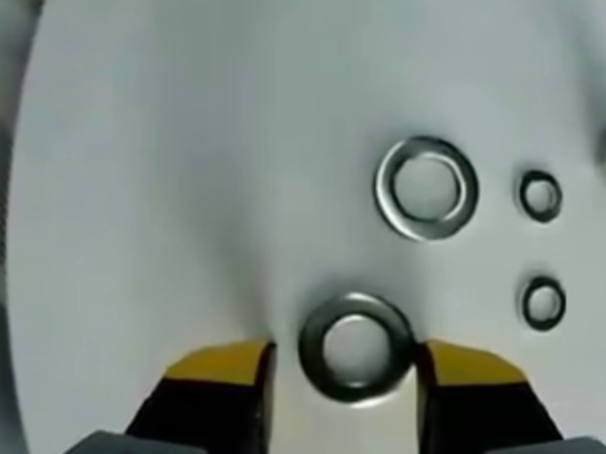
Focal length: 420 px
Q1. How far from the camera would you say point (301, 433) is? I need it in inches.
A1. roughly 5.0 in

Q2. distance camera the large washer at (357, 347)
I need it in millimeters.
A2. roughly 130 mm

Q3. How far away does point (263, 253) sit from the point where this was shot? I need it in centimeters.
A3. roughly 13.7 cm

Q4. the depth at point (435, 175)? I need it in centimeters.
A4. roughly 13.6 cm

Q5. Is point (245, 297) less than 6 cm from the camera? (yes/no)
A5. no

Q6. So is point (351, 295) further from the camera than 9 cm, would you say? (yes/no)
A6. yes

